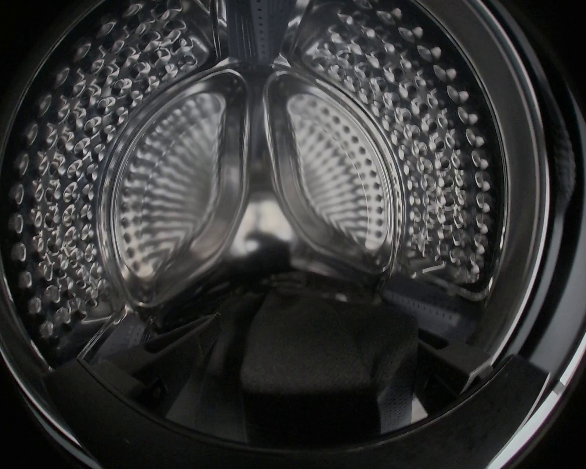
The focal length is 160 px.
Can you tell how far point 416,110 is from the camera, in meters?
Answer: 0.125 m
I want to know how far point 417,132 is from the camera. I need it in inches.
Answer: 5.7 in
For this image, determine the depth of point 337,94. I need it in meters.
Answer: 0.168 m
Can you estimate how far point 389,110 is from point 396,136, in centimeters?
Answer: 3.7 cm
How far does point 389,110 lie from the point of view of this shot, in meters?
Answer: 0.151 m
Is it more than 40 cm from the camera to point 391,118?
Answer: no
